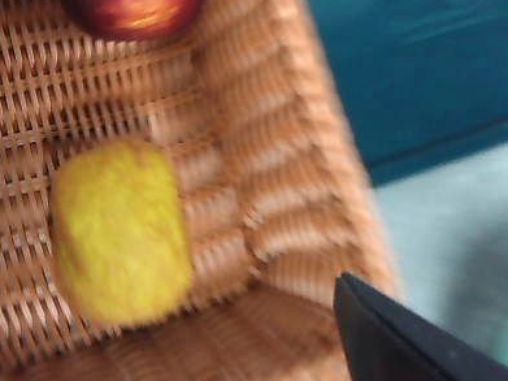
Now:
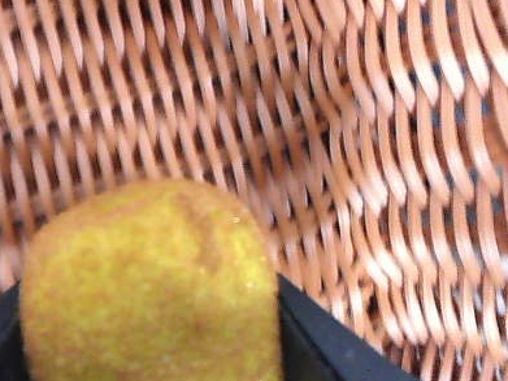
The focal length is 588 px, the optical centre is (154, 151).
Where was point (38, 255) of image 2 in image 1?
[73, 171]
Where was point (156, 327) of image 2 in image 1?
[127, 193]
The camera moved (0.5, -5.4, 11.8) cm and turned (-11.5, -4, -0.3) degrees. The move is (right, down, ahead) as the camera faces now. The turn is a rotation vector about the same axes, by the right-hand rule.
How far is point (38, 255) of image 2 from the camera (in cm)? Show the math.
Match in image 1: (73, 171)
Lens distortion: small
Without the rotation = (73, 171) rotated by (11.5, 4, 0.3) degrees = (114, 52)
Disparity in y = 52 - 255 = -203 px
Pixels from centre = 52 - 151 = -99 px
Depth = (focal length * move down - pixels from centre * move ahead) / disparity = (588 * (-5.4) - (-99) * 11.8) / (-203) = (-3175.2 - (-1168.2)) / (-203) = -2007 / (-203) = 9.9 cm
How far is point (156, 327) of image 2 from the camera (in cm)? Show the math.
Match in image 1: (127, 193)
Lens distortion: small
Without the rotation = (127, 193) rotated by (11.5, 4, 0.3) degrees = (168, 74)
Disparity in y = 74 - 327 = -253 px
Pixels from centre = 74 - 151 = -77 px
Depth = (focal length * move down - pixels from centre * move ahead) / disparity = (588 * (-5.4) - (-77) * 11.8) / (-253) = (-3175.2 - (-908.6)) / (-253) = -2266.6 / (-253) = 9.0 cm
